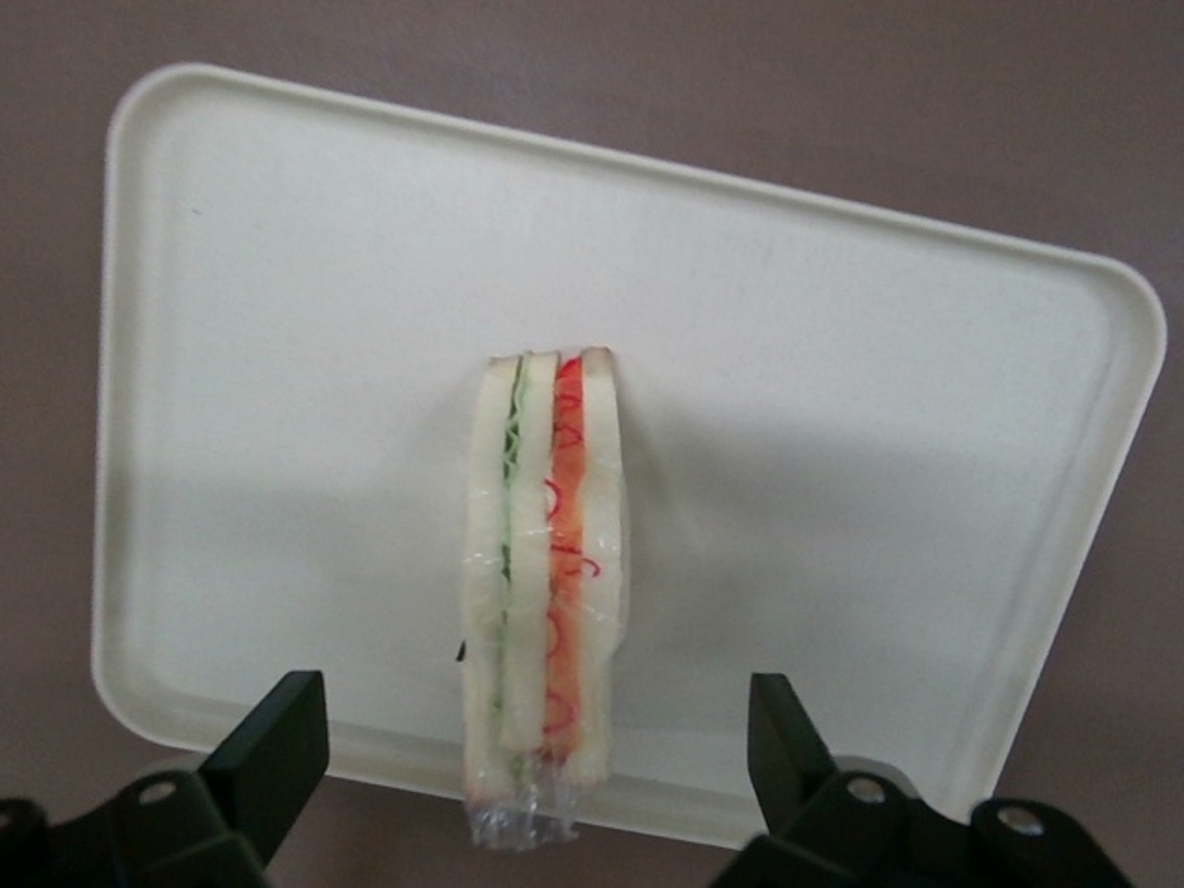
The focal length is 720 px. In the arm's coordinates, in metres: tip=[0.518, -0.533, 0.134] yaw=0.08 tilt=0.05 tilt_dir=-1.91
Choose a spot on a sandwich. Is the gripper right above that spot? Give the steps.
Sandwich: pixel (546, 611)
Spot straight below the gripper: (557, 602)
Error right in the image ≈ -0.003 m
Error up in the image ≈ -0.003 m
Image right, in the arm's axes = (cos(yaw), sin(yaw)) = (cos(0.08), sin(0.08)) = (0.997, 0.080)
Image up, in the arm's axes = (-sin(yaw), cos(yaw)) = (-0.080, 0.997)
Move = error right × image right + error up × image up = -0.003 × (0.997, 0.080) + (-0.003) × (-0.080, 0.997) = (-0.003, -0.003) m
New position = tip + move = (0.518, -0.533) + (-0.003, -0.003) = (0.515, -0.536) m
Length of the move = √((-0.003)² + (-0.003)²) = 0.004 m
Lined up (within 0.02 m)? 0.004 < 0.02, so yes
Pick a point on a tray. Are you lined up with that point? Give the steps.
Tray: pixel (888, 406)
Spot straight below the gripper: (557, 602)
Error right in the image ≈ 0.122 m
Error up in the image ≈ 0.045 m
Image right, in the arm's axes = (cos(yaw), sin(yaw)) = (cos(0.08), sin(0.08)) = (0.997, 0.080)
Image up, in the arm's axes = (-sin(yaw), cos(yaw)) = (-0.080, 0.997)
Move = error right × image right + error up × image up = 0.122 × (0.997, 0.080) + 0.045 × (-0.080, 0.997) = (0.118, 0.055) m
New position = tip + move = (0.518, -0.533) + (0.118, 0.055) = (0.636, -0.478) m
Length of the move = √(0.118² + 0.055²) = 0.130 m
Lined up (within 0.02 m)? 0.130 ≥ 0.02, so no
